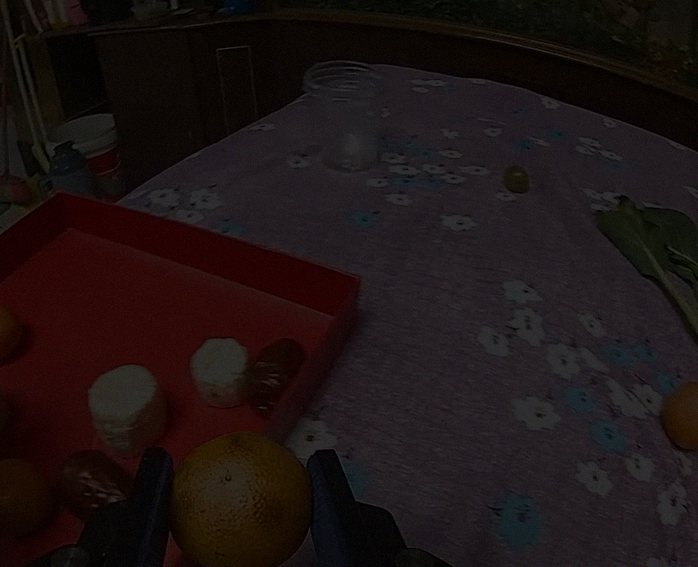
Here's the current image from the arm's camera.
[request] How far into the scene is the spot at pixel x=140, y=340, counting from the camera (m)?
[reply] 0.270
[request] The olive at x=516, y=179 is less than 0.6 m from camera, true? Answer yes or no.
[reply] Yes
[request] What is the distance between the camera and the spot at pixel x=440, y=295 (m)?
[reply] 0.326
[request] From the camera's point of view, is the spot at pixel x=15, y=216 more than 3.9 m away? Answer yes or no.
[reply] No
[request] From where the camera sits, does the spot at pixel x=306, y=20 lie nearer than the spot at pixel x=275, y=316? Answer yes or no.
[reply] No
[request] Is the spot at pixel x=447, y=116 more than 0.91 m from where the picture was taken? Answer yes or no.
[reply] No
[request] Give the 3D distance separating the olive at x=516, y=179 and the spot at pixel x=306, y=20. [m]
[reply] 1.128
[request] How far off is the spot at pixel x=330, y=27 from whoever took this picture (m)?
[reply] 1.343
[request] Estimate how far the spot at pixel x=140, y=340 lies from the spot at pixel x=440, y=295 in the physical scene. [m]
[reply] 0.186
